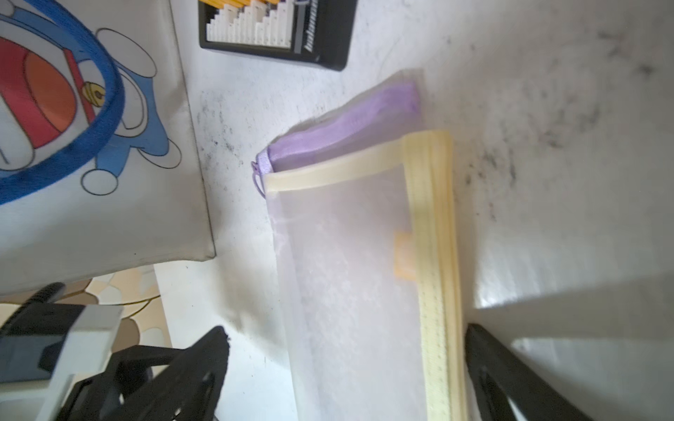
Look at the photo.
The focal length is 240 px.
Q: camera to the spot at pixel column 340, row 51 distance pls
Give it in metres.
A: Approximately 0.109 m.
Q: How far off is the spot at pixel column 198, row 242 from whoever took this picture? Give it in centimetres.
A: 28.0 cm, roughly.
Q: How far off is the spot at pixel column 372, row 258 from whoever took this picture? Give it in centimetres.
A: The camera is 11.9 cm from the spot at pixel column 372, row 258.
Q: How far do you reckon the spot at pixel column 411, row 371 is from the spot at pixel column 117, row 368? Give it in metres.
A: Around 0.275 m.
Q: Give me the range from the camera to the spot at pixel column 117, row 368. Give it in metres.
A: Somewhere near 0.221 m.
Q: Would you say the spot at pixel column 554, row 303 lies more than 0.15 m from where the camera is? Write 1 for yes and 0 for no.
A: 0
